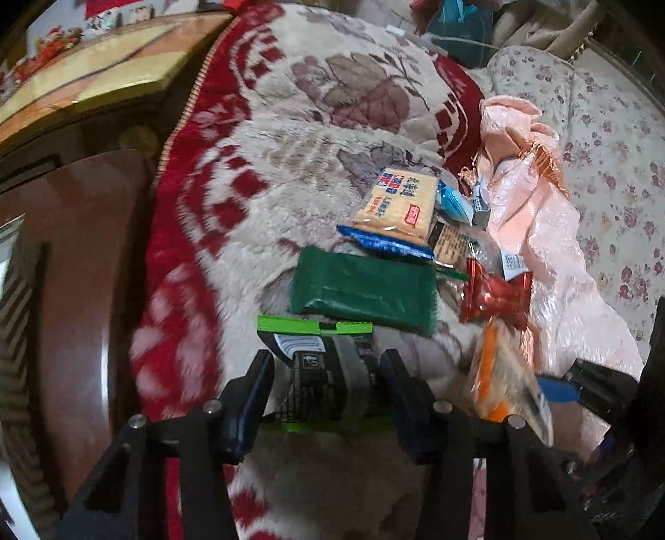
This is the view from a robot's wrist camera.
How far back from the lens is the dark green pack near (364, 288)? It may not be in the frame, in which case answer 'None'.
6.5 inches
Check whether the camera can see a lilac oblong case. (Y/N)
N
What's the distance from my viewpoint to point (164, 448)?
2.2 inches
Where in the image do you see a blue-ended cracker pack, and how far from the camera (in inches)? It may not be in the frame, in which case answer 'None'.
(395, 207), 7.7 inches
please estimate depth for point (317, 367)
3.9 inches
